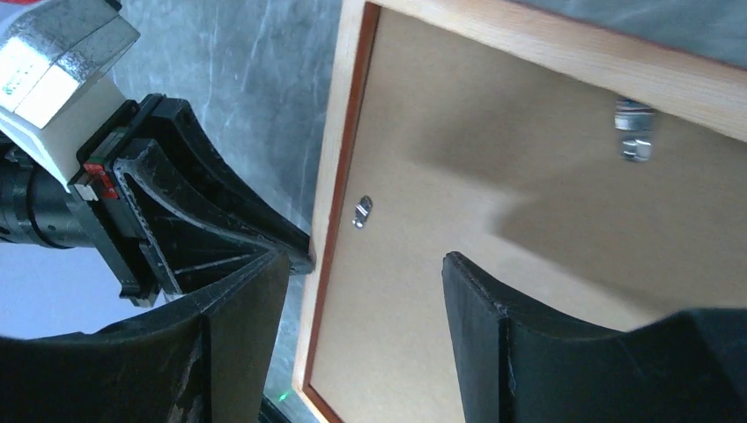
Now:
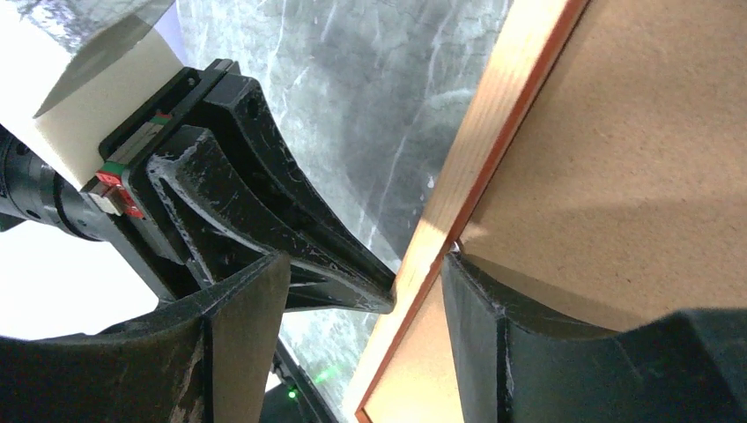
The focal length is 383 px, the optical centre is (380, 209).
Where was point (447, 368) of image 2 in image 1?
[364, 316]
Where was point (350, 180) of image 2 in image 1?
[276, 191]
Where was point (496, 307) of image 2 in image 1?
on the gripper
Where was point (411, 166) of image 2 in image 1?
[315, 167]
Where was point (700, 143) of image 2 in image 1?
[439, 109]
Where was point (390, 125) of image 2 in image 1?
[297, 141]
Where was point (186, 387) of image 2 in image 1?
on the gripper
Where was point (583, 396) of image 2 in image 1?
on the gripper
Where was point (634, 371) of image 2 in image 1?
on the gripper
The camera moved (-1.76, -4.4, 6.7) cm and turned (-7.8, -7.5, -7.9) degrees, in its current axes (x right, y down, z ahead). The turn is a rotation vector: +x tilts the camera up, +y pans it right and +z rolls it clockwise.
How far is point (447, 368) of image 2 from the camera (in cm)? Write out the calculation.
Match in image 1: (364, 316)
Lens distortion: small
Corrected for the turn = (364, 316) rotated by (7.8, 7.5, 7.9) degrees = (403, 262)
Parallax in y = 262 − 368 = -106 px
Pixels from centre = 262 − 209 = 53 px
Depth = (focal length × move down − pixels from centre × move ahead) / parallax = (383 × (-4.4) − 53 × 6.7) / (-106) = (-1685.2 − 355.1) / (-106) = -2040.3 / (-106) = 19.2 cm
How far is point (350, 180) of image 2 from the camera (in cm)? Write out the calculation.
Match in image 1: (276, 191)
Lens distortion: small
Corrected for the turn = (276, 191) rotated by (7.8, 7.5, 7.9) degrees = (334, 129)
Parallax in y = 129 − 180 = -51 px
Pixels from centre = 129 − 209 = -80 px
Depth = (focal length × move down − pixels from centre × move ahead) / parallax = (383 × (-4.4) − (-80) × 6.7) / (-51) = (-1685.2 − (-536)) / (-51) = -1149.2 / (-51) = 22.5 cm
